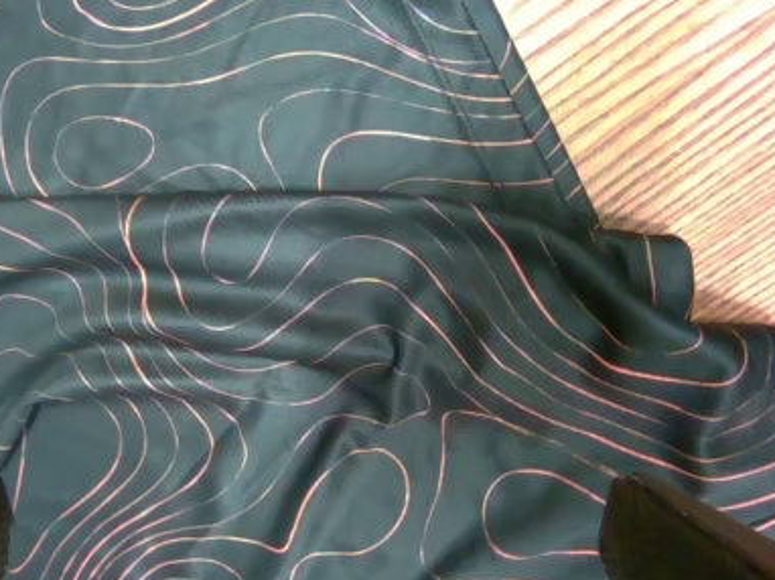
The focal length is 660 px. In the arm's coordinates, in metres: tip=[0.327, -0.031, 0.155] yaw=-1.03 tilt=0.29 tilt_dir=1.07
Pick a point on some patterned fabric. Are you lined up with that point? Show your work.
Patterned fabric: at (177, 258)
Spot straight below the gripper: (369, 280)
Gap right in the image: about -0.078 m
Gap up in the image: about 0.006 m
Image right, in the arm's axes = (cos(yaw), sin(yaw)) = (cos(-1.03), sin(-1.03)) = (0.515, -0.857)
Image up, in the arm's axes = (-sin(yaw), cos(yaw)) = (0.857, 0.515)
Move = gap right * image right + gap up * image up = -0.078 * (0.515, -0.857) + 0.006 * (0.857, 0.515) = (-0.035, 0.070) m
Target = tip + move = (0.327, -0.031) + (-0.035, 0.070) = (0.292, 0.039) m
Distance to move = sqrt((-0.035)^2 + 0.070^2) = 0.078 m
Lined up (within 0.02 m)? 0.078 >= 0.02, so no
